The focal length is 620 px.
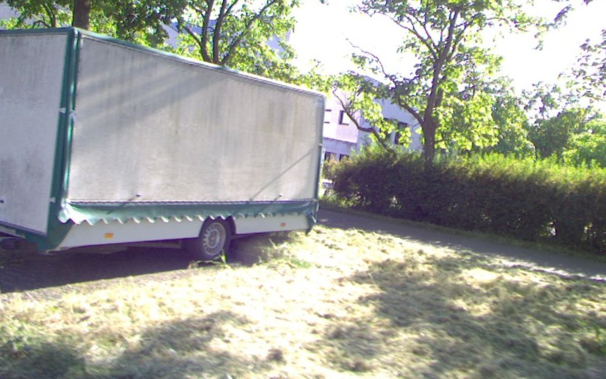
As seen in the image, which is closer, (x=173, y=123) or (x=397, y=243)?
(x=173, y=123)

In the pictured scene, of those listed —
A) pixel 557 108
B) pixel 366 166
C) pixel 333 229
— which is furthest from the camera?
pixel 557 108

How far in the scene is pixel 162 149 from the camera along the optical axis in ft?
21.5

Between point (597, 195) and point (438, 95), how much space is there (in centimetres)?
558

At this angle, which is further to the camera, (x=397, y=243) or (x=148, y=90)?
(x=397, y=243)

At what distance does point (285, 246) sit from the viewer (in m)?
8.19

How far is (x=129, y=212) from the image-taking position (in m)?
6.22

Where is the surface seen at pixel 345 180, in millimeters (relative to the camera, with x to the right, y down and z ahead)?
(1250, -262, 18312)

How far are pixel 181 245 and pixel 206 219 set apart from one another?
82 centimetres

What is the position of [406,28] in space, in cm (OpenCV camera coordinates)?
(283, -422, 1676)

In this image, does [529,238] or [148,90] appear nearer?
[148,90]

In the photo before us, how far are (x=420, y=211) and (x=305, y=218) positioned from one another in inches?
368

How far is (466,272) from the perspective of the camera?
355 inches

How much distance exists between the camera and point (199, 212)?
707cm

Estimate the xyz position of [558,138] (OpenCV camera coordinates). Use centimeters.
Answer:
(2528, -490, 6137)

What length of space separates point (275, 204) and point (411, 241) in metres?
5.57

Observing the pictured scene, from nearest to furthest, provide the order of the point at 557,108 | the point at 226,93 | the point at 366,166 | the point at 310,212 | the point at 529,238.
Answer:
the point at 226,93 < the point at 310,212 < the point at 529,238 < the point at 366,166 < the point at 557,108

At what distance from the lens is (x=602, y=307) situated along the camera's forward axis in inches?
297

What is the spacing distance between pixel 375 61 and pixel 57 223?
47.0ft

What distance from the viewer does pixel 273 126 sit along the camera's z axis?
318 inches

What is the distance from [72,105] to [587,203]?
12630 millimetres

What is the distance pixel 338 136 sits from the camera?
56.2m

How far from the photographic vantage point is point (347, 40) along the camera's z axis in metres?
18.8
